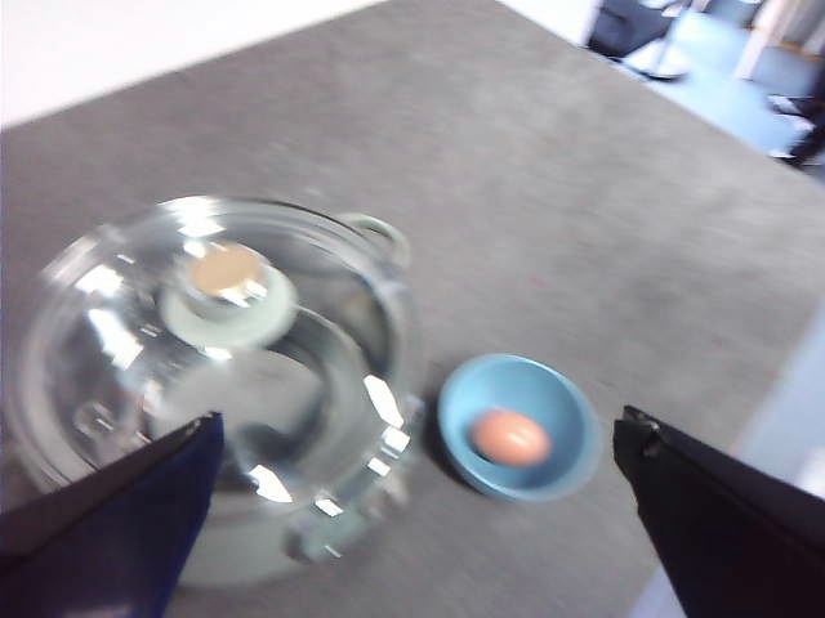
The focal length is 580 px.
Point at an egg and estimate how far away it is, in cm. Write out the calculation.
Location: (508, 437)
Edges: (472, 426), (548, 452)
Size in the image = sqrt((548 - 472)^2 + (452 - 426)^2) = 80 px
True size ≈ 6.5 cm
Depth = focal length * true size / size in the image = 580 * 6.5 / 80 = 47.1 cm
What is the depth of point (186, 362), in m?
0.434
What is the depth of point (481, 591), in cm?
43.1
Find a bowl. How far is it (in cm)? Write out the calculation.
Location: (453, 413)
Edges: (437, 427), (598, 427)
Size in the image = 598 - 437 = 161 px
True size ≈ 13.0 cm
Depth = focal length * true size / size in the image = 580 * 13.0 / 161 = 46.8 cm
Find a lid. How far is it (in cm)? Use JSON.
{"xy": [117, 346], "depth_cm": 36.5}
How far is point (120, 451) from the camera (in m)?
0.327
